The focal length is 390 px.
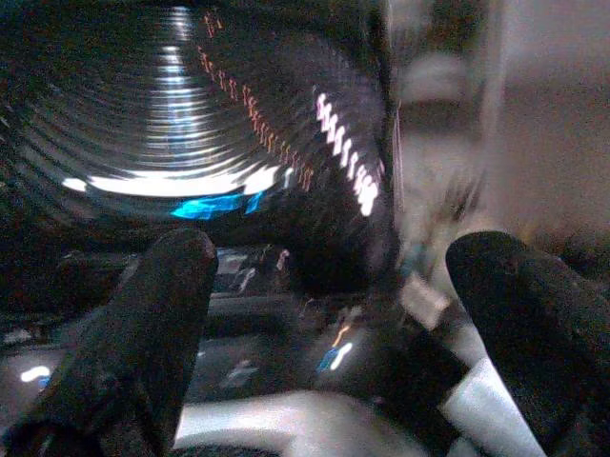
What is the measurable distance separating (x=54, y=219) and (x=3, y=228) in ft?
0.161

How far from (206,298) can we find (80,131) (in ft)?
1.419

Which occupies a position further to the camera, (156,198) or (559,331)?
(156,198)

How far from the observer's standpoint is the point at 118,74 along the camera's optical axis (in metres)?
0.466

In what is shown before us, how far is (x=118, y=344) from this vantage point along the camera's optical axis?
6.2 cm

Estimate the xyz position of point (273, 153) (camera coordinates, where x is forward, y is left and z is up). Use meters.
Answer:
(0.470, 0.039, 0.085)

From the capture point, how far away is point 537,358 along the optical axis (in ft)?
0.234

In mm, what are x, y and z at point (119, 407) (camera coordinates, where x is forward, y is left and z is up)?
(58, 28, -28)

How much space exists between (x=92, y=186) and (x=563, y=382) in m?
0.464

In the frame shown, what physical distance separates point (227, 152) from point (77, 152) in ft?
0.542

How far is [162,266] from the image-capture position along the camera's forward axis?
3.16 inches

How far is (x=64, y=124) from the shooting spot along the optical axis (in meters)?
0.434

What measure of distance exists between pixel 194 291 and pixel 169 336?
0.015m

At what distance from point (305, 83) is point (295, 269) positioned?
231 mm

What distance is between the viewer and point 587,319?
2.44 inches

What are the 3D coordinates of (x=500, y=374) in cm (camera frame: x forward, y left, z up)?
(8.2, -4.2, -3.2)

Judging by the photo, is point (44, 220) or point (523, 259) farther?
point (44, 220)

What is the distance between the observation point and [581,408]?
0.061m

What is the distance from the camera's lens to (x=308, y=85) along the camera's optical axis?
477mm

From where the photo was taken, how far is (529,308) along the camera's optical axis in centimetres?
7.1

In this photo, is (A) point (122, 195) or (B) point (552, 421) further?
(A) point (122, 195)
